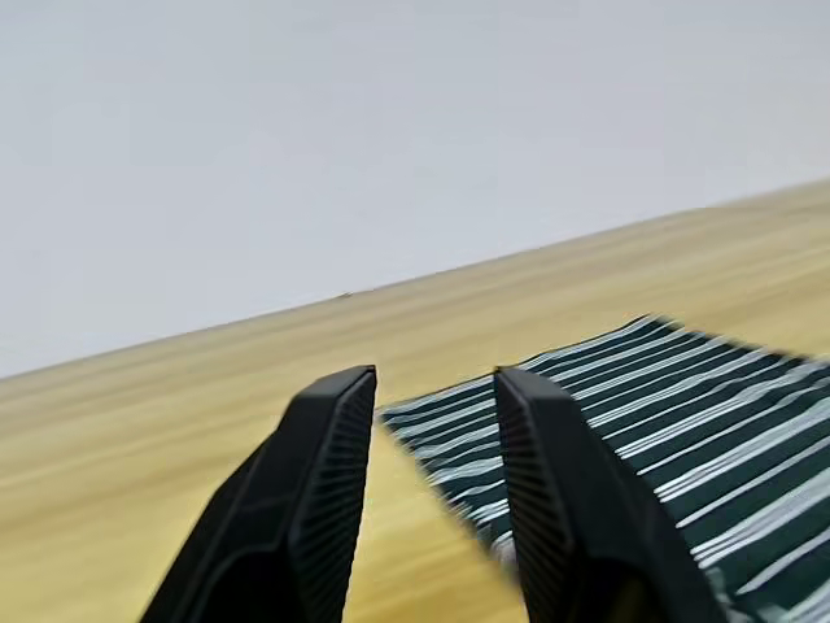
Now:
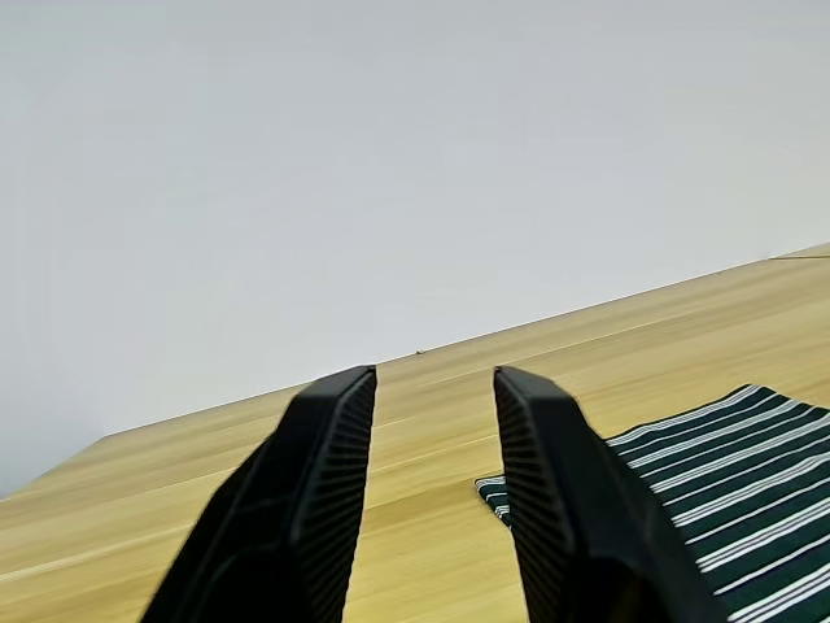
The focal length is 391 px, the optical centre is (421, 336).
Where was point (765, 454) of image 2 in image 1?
[651, 375]
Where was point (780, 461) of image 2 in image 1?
[664, 380]
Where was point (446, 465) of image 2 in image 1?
hidden
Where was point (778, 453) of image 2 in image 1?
[664, 373]
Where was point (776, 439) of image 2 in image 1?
[662, 362]
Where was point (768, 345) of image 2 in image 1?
[667, 284]
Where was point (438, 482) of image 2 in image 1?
hidden
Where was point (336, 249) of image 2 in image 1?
[245, 177]
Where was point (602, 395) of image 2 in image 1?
[514, 328]
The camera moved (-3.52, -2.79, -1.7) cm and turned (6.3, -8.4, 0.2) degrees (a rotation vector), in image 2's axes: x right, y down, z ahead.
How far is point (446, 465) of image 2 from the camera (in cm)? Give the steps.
In image 1: hidden, so can't triangulate
Depth ≈ 40.1 cm
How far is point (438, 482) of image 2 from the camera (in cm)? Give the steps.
In image 1: hidden, so can't triangulate
Depth ≈ 37.7 cm
